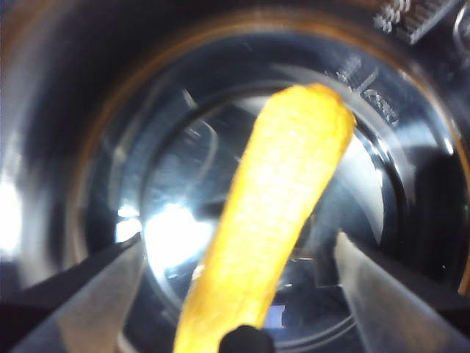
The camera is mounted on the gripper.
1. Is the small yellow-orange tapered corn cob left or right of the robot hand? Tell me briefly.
Right for the small yellow-orange tapered corn cob.
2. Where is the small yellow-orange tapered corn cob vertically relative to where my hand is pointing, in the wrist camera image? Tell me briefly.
I'd say 0.016 meters up.
